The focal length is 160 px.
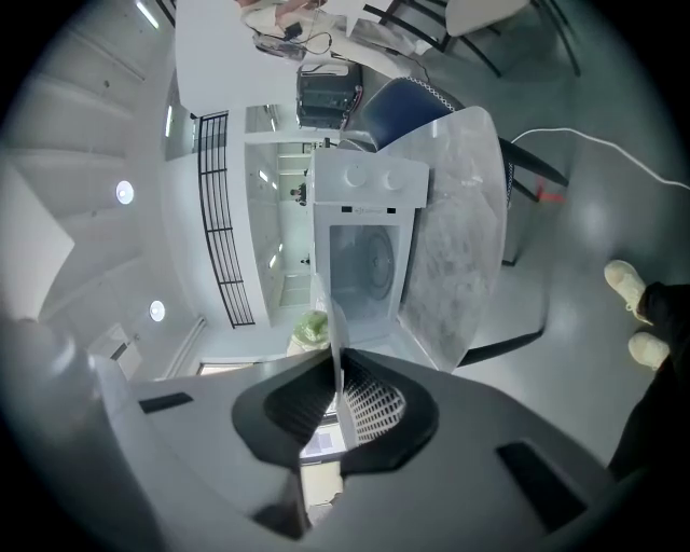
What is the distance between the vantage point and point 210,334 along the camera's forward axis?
159.88 inches

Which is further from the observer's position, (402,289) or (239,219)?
(239,219)

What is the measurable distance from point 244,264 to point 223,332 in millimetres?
2350

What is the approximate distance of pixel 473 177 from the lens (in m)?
0.22

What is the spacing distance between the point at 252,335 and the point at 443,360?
525.7 centimetres

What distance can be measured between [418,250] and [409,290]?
0.12m

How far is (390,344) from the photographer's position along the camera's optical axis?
0.40m

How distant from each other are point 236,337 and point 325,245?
17.592 feet

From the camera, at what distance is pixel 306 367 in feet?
0.26

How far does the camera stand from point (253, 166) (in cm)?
345.4

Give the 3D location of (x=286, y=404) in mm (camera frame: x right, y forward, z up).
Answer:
(-27, 61, -61)

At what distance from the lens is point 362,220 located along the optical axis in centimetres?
33.7

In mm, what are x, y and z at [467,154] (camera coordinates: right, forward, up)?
(221, 214, 215)

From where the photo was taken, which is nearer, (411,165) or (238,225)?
(411,165)

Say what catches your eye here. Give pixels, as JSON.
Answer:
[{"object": "plate", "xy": [337, 352]}]

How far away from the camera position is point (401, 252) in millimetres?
401

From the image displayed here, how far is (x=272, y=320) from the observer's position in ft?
16.12

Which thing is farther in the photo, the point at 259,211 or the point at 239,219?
the point at 259,211
